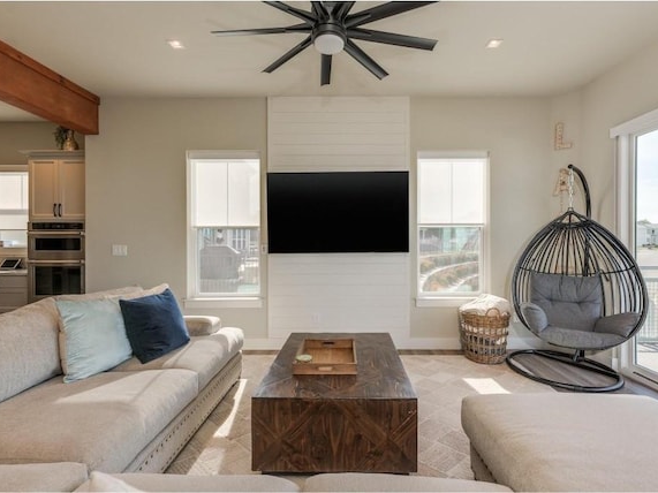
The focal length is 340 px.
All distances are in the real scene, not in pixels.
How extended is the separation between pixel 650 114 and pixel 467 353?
2.66 meters

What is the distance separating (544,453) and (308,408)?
41.0 inches

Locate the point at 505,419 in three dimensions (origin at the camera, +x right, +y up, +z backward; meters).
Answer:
(0.77, -0.76, -1.51)

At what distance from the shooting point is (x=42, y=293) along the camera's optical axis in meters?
4.06

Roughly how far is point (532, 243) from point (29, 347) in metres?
4.20

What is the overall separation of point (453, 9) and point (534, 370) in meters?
3.22

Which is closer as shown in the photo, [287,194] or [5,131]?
[287,194]

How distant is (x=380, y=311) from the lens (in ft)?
13.1

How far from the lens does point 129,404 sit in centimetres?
166

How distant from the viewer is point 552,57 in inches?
122

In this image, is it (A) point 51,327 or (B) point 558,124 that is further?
(B) point 558,124

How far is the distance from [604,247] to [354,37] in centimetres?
308

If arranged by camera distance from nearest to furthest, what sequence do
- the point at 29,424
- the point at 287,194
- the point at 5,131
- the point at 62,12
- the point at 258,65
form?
1. the point at 29,424
2. the point at 62,12
3. the point at 258,65
4. the point at 287,194
5. the point at 5,131

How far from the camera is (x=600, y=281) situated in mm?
3416

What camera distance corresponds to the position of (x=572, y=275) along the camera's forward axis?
3.54 m

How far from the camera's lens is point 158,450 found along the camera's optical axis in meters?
1.75

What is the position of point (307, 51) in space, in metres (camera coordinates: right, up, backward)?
(-0.19, 1.69, -2.97)

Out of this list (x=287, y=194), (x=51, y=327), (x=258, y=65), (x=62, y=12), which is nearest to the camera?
(x=51, y=327)

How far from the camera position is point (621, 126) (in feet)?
10.4

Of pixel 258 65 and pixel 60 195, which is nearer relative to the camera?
pixel 258 65

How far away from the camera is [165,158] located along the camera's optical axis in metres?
4.00

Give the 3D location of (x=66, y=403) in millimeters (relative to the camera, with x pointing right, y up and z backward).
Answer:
(-1272, -761, -1663)

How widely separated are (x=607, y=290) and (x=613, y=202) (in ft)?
2.90
